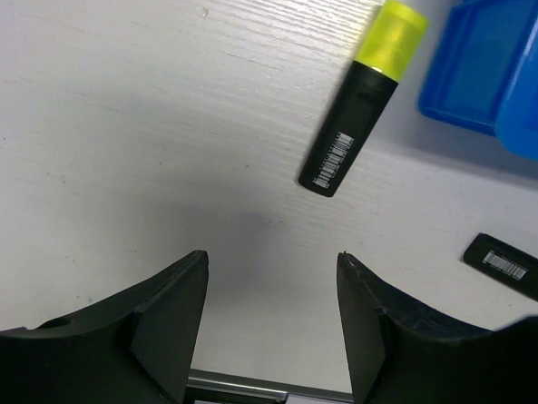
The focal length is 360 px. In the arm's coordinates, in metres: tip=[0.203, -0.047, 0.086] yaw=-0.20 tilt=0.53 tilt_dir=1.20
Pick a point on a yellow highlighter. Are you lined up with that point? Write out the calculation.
Yellow highlighter: pixel (377, 68)
Spot straight below the gripper: (263, 201)
Error right in the image ≈ 0.059 m
Error up in the image ≈ 0.076 m
Image right, in the arm's axes = (cos(yaw), sin(yaw)) = (cos(-0.20), sin(-0.20)) = (0.980, -0.199)
Image up, in the arm's axes = (-sin(yaw), cos(yaw)) = (0.199, 0.980)
Move = error right * image right + error up * image up = 0.059 * (0.980, -0.199) + 0.076 * (0.199, 0.980) = (0.073, 0.063) m
Target = tip + move = (0.203, -0.047) + (0.073, 0.063) = (0.276, 0.016) m
Length of the move = sqrt(0.073^2 + 0.063^2) = 0.096 m
Lined up (within 0.02 m)? 0.096 >= 0.02, so no
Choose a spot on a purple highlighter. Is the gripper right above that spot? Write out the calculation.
Purple highlighter: pixel (511, 266)
Spot straight below the gripper: (263, 201)
Error right in the image ≈ 0.164 m
Error up in the image ≈ -0.045 m
Image right, in the arm's axes = (cos(yaw), sin(yaw)) = (cos(-0.20), sin(-0.20)) = (0.980, -0.199)
Image up, in the arm's axes = (-sin(yaw), cos(yaw)) = (0.199, 0.980)
Move = error right * image right + error up * image up = 0.164 * (0.980, -0.199) + (-0.045) * (0.199, 0.980) = (0.152, -0.077) m
Target = tip + move = (0.203, -0.047) + (0.152, -0.077) = (0.355, -0.124) m
Length of the move = sqrt(0.152^2 + (-0.077)^2) = 0.170 m
Lined up (within 0.02 m)? 0.170 >= 0.02, so no
